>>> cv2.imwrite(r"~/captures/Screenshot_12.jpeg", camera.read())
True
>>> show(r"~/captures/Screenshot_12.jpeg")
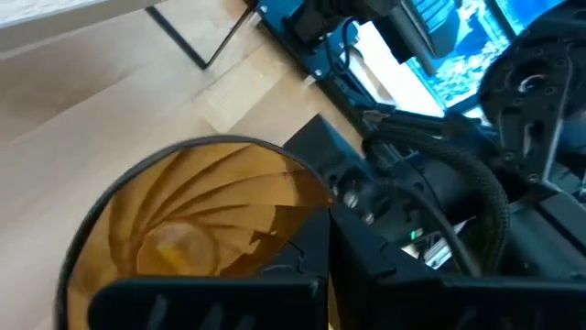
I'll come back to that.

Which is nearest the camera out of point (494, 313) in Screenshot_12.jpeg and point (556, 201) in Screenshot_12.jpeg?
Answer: point (494, 313) in Screenshot_12.jpeg
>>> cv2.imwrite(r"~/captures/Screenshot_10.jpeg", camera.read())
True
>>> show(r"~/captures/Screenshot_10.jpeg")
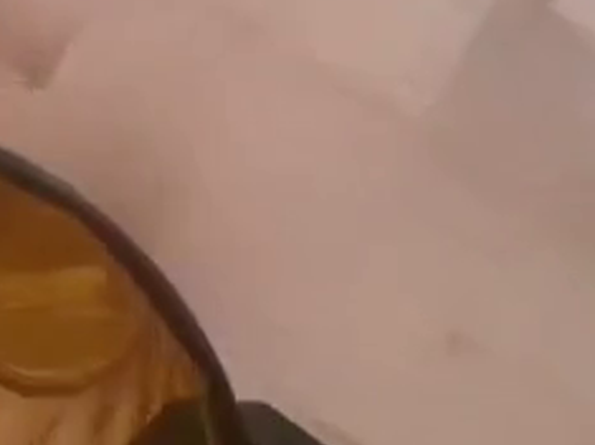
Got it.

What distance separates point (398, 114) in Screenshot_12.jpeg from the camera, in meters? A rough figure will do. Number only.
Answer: 0.41
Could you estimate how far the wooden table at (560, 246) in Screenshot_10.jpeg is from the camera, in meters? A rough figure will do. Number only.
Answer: 0.27
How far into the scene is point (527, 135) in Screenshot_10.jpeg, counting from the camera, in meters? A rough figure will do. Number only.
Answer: 0.26
